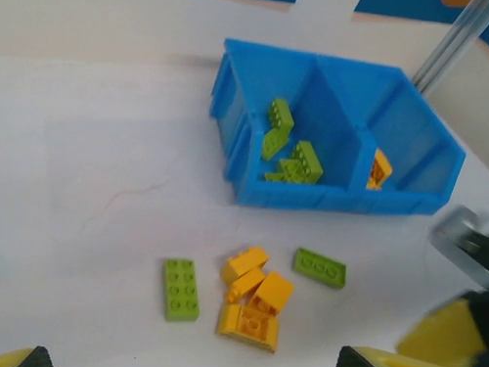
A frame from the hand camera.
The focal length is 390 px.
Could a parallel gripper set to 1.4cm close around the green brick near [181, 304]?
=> no
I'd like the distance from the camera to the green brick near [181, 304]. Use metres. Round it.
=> ~0.38m
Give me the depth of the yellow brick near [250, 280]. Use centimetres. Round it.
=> ~41cm
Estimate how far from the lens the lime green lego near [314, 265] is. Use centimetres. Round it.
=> ~47cm
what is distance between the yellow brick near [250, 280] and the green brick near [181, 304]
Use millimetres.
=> ~80mm
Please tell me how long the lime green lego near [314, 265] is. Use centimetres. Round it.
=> ~7cm
